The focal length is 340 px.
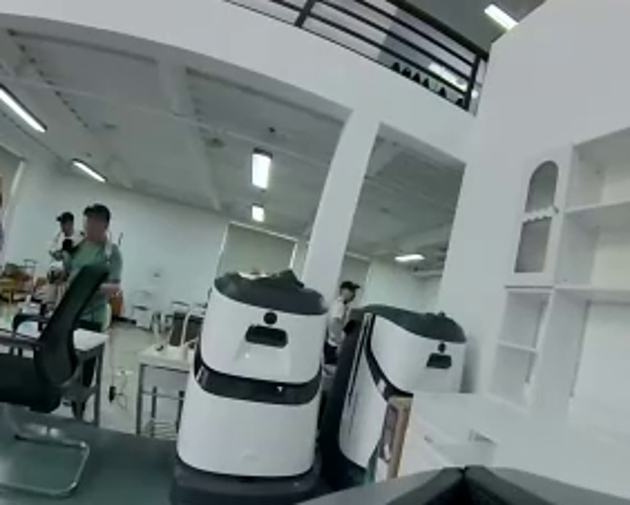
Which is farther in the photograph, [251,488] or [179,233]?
[179,233]

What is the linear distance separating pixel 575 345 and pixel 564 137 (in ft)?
3.936

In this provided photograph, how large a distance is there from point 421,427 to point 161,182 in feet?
18.975

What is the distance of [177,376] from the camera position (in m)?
2.129

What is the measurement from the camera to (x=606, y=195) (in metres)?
1.106

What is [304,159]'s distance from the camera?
3.824m

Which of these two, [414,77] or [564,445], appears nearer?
[564,445]

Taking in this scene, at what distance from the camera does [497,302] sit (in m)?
1.670

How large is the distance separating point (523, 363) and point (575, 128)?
4.320 feet

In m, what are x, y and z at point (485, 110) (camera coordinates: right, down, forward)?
(1.292, -1.228, 2.481)

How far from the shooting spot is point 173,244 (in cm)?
585.9

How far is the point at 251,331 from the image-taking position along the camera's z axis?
1.405 metres

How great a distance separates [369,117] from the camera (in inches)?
95.86

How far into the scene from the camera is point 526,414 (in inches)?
37.59

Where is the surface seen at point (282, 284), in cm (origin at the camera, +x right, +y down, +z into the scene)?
(-14.0, 13.5, 151.0)

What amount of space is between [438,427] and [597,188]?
123.3 centimetres

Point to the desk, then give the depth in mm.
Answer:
(521, 439), 694 mm
